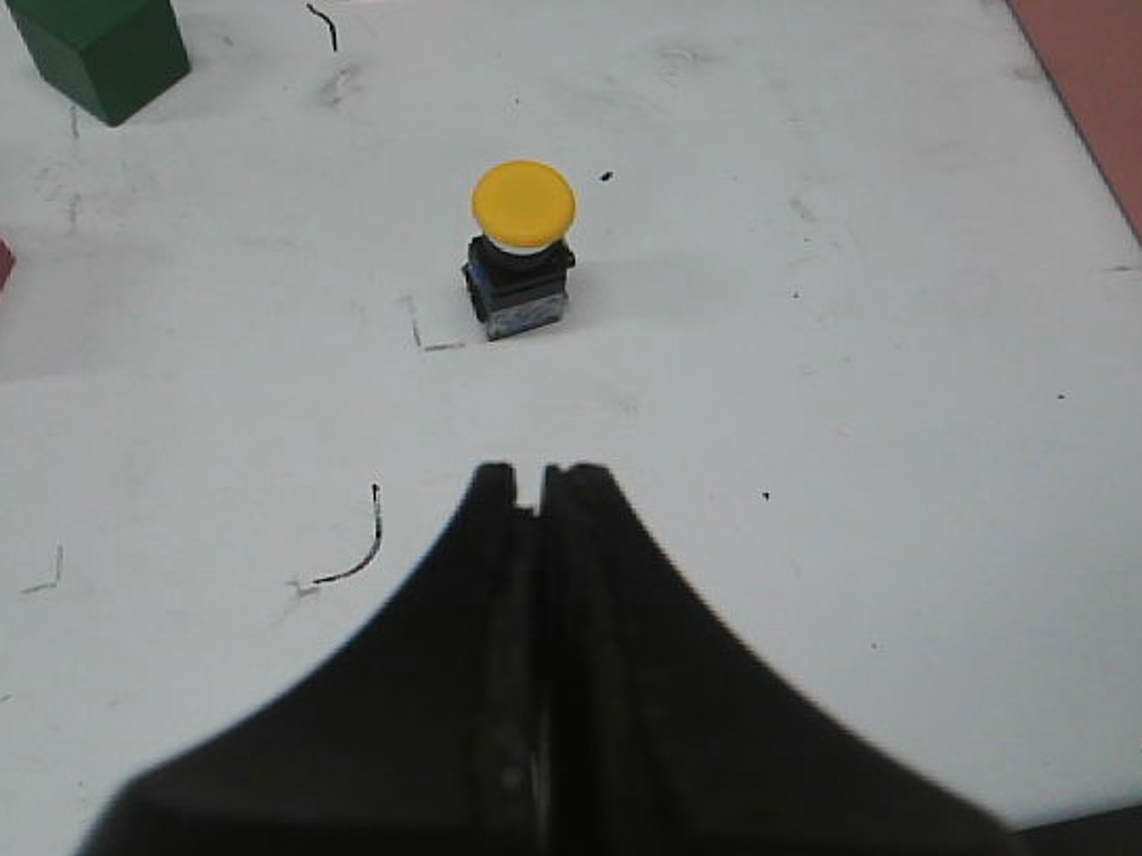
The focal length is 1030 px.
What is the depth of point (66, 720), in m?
0.342
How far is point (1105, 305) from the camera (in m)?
0.462
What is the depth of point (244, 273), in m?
0.436
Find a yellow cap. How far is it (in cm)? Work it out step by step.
Location: (521, 196)
Opposite edges: (473, 204), (574, 204)
Size in pixels = 574 - 473 = 101 px
Real size ≈ 3.7 cm
Depth = focal length * real size / size in pixels = 1030 * 3.7 / 101 = 37.7 cm
